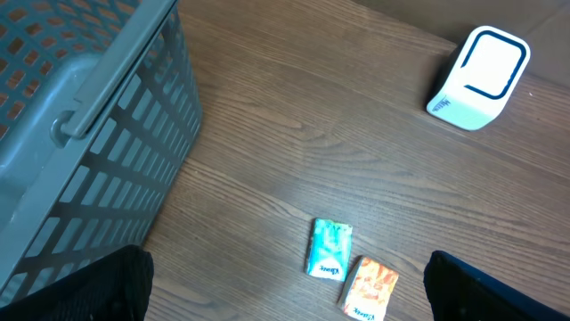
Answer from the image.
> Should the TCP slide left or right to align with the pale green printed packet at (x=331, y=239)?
right
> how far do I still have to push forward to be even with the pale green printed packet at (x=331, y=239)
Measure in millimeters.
approx. 232 millimeters
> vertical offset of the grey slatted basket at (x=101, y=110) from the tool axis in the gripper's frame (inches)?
up by 1.1 inches
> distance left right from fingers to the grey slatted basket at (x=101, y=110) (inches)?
left by 4.1 inches
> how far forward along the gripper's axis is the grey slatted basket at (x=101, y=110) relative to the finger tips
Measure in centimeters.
approx. 8.7 centimeters
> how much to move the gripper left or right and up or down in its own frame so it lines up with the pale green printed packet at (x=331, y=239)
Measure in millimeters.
right by 61 millimeters, down by 192 millimeters
